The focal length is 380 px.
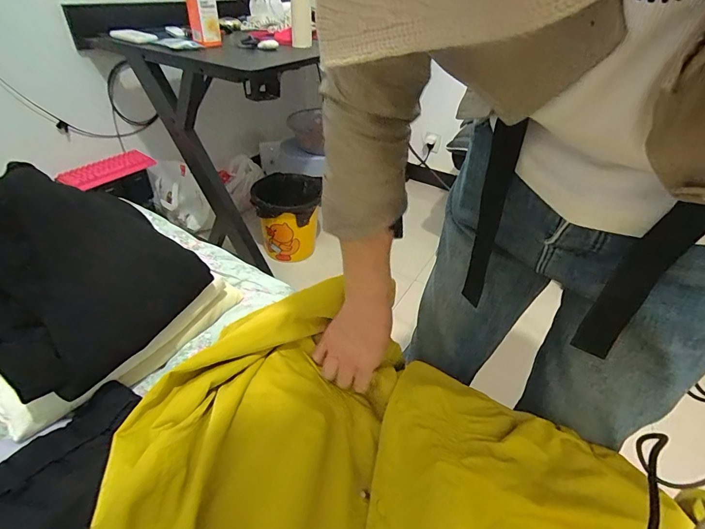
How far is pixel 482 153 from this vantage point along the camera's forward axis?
428 millimetres

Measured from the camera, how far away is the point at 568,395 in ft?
1.574

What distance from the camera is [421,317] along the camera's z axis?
0.594m

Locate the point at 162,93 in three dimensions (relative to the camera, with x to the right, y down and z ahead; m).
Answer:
(-0.549, -0.495, 1.093)

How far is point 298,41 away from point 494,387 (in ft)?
3.608

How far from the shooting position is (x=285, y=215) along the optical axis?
1.326m

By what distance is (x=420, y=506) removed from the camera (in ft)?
1.219

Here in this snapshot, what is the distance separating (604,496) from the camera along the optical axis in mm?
401

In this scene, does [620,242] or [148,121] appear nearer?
[620,242]

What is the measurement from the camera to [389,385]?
1.560 ft

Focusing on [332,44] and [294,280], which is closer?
[332,44]

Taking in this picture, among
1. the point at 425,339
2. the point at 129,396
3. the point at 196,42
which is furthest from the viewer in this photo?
the point at 196,42

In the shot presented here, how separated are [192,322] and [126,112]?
46.09 inches

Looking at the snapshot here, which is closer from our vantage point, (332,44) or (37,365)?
(332,44)

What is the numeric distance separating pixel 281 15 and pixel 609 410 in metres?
1.544

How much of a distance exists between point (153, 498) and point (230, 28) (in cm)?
144.2

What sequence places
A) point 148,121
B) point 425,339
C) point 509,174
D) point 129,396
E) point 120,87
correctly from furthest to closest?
1. point 148,121
2. point 120,87
3. point 425,339
4. point 129,396
5. point 509,174

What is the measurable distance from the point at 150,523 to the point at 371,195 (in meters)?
0.330

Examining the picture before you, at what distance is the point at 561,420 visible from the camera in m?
0.495

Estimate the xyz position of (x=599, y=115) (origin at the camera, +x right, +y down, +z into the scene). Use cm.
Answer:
(13.9, -8.4, 21.2)

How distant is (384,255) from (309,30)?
102.5cm

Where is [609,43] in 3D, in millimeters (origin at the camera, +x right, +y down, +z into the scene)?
(117, -101, 172)

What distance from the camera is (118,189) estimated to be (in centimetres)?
124.4
